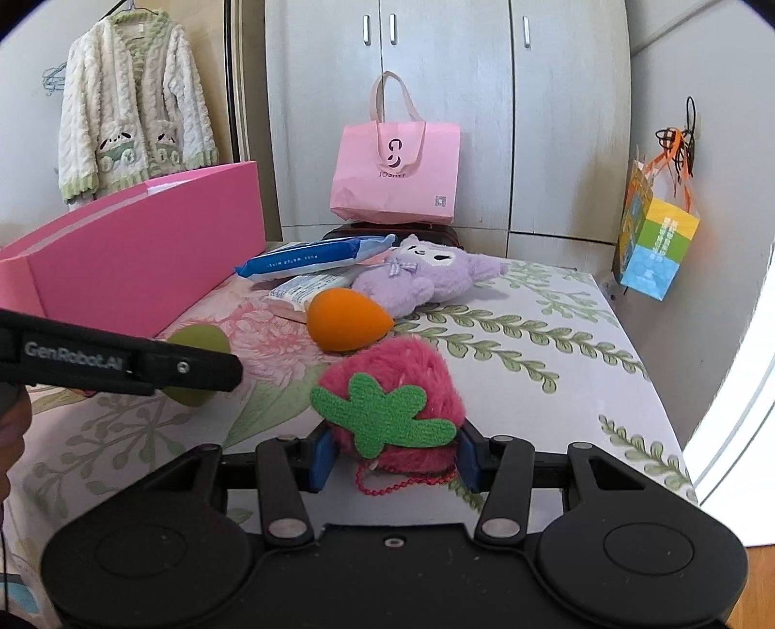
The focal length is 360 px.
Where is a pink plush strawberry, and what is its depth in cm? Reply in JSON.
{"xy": [393, 381], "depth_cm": 12.4}
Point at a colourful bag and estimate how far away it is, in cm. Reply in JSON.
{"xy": [657, 241], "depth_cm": 50.8}
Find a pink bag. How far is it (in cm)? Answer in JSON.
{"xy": [395, 172], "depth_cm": 81.6}
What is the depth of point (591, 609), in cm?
3.4
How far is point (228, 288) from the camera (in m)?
0.319
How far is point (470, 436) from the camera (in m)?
0.111
